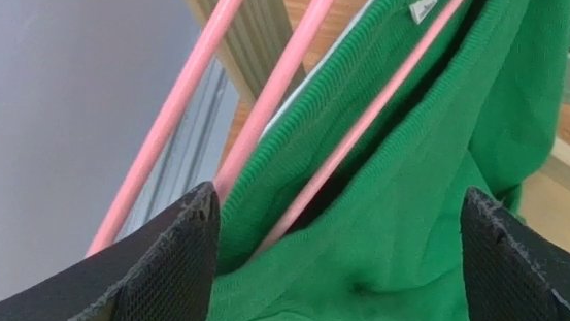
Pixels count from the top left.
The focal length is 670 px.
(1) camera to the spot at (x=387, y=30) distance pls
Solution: Close to 20.8 centimeters.
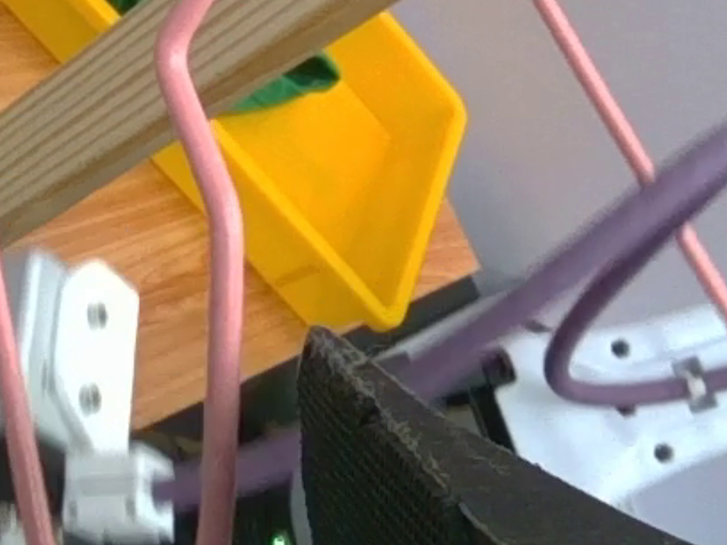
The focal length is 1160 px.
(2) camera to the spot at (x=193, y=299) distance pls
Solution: Close to 69.7 centimeters.
